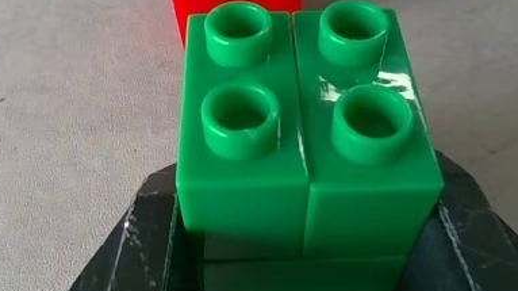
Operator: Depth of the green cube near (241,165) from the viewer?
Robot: About 7 cm.
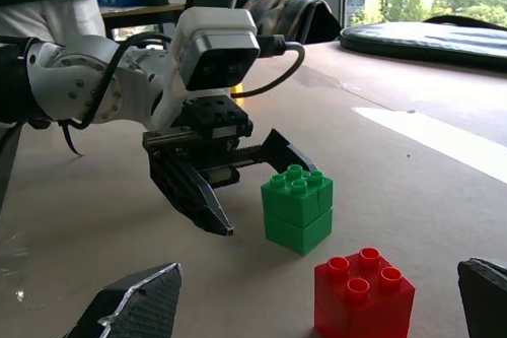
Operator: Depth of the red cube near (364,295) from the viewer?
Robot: About 15 cm.
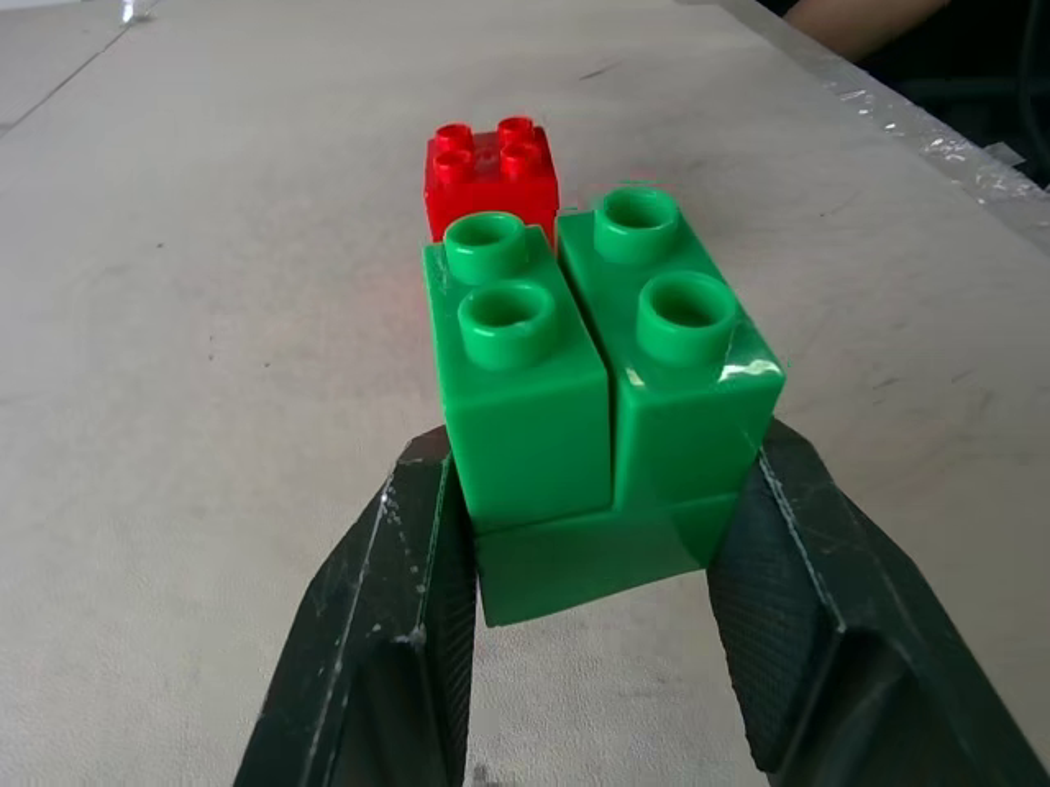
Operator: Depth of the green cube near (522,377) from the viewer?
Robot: About 7 cm.
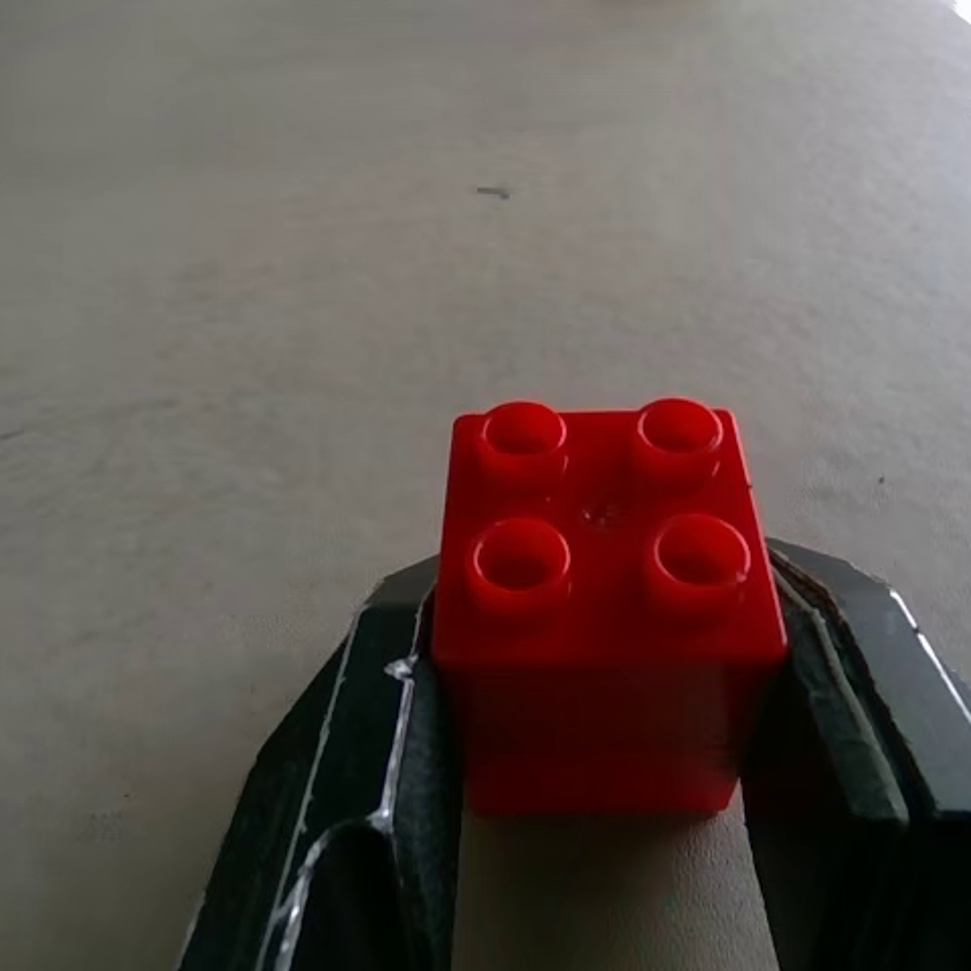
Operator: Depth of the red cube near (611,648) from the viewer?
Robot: About 7 cm.
